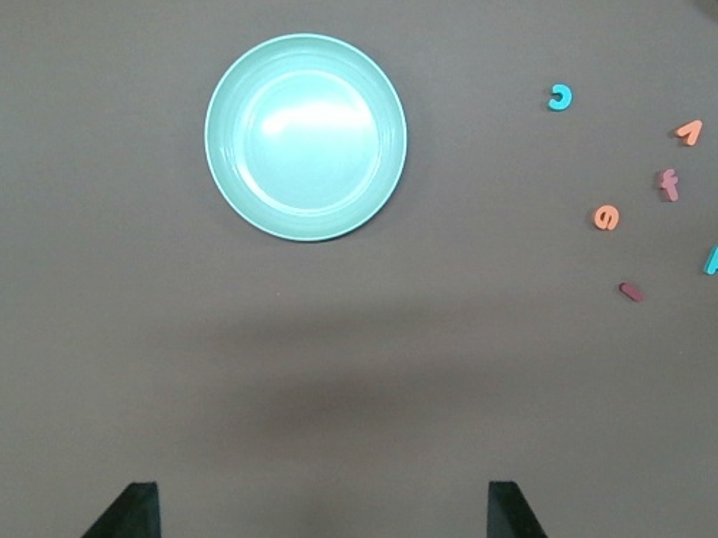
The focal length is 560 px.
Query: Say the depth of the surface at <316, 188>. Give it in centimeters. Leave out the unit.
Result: 57.2
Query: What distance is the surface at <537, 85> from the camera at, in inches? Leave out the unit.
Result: 22.3
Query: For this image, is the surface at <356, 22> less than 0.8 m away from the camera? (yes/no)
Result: yes
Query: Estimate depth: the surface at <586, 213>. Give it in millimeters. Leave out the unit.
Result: 586
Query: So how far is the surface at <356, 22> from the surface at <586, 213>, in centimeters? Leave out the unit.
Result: 30.6
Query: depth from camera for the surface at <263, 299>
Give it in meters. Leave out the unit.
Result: 0.595
